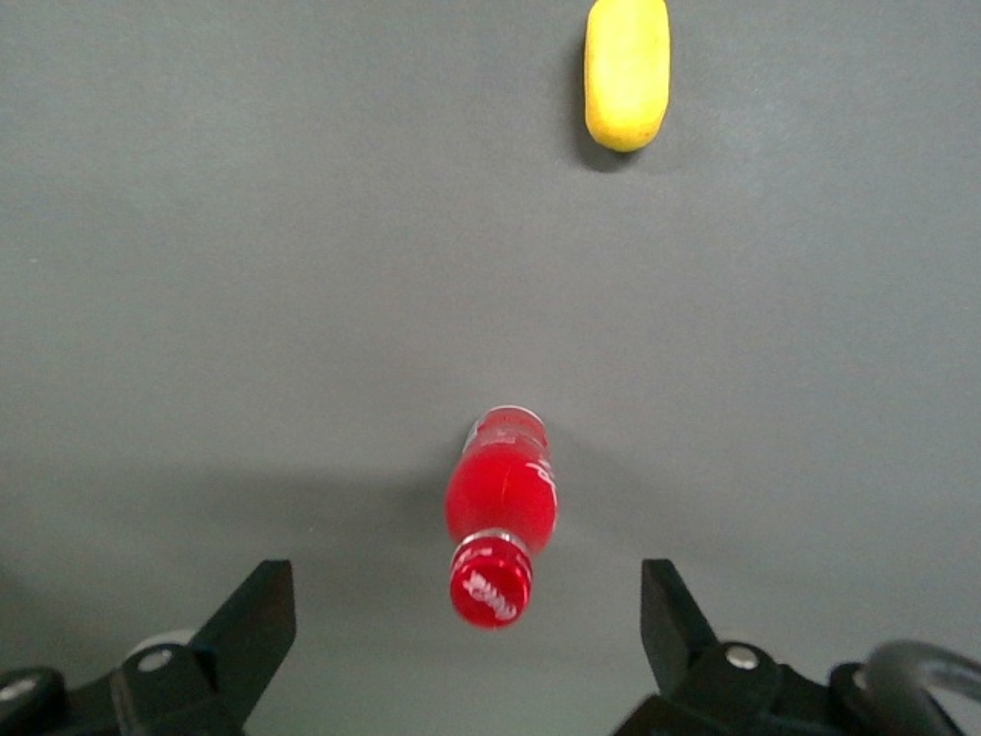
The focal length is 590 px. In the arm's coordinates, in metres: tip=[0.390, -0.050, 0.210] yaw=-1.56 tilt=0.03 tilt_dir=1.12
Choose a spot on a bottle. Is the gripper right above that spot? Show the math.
Bottle: at (501, 505)
Where the gripper would land: (484, 458)
Error right in the image ~ 0.009 m
Error up in the image ~ -0.010 m
Image right, in the arm's axes = (cos(yaw), sin(yaw)) = (cos(-1.56), sin(-1.56)) = (0.011, -1.000)
Image up, in the arm's axes = (-sin(yaw), cos(yaw)) = (1.000, 0.011)
Move = error right * image right + error up * image up = 0.009 * (0.011, -1.000) + (-0.010) * (1.000, 0.011) = (-0.010, -0.009) m
New position = tip + move = (0.390, -0.050) + (-0.010, -0.009) = (0.380, -0.059) m
Length of the move = sqrt((-0.010)**2 + (-0.009)**2) = 0.013 m
Lined up (within 0.02 m)? 0.013 < 0.02, so yes
